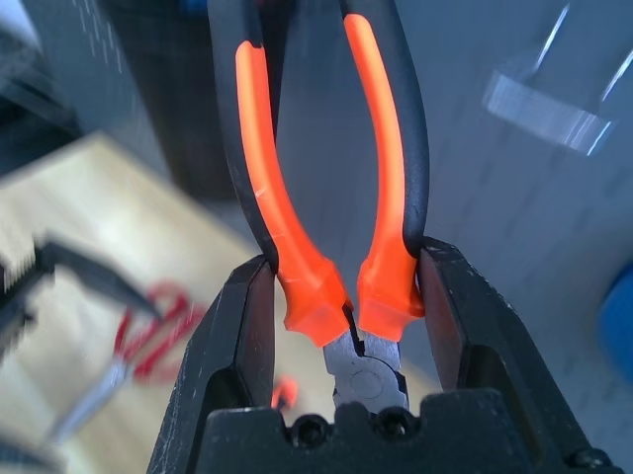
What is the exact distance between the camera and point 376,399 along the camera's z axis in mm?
120

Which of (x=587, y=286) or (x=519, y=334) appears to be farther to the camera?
(x=587, y=286)

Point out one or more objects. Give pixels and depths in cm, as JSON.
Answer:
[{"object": "pliers", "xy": [390, 197], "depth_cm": 10.8}]

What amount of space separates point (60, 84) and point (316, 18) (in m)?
0.50

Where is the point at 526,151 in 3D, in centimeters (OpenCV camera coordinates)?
(10.6, -4.3, 19.1)

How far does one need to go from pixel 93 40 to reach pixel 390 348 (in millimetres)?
484

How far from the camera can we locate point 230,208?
1.363 feet

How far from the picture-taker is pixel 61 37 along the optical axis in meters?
0.48

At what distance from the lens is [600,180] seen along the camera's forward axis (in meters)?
0.18

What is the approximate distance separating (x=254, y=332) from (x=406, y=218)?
0.167ft

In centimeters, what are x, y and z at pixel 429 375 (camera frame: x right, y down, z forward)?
(10.2, 12.0, 33.8)

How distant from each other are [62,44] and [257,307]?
55.6 centimetres

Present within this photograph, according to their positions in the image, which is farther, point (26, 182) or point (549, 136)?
point (26, 182)

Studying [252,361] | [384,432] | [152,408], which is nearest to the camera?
[384,432]

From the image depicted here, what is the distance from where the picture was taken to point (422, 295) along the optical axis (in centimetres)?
11.2

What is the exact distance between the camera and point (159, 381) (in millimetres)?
345

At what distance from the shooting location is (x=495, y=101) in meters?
0.19

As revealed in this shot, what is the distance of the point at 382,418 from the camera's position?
6.2cm
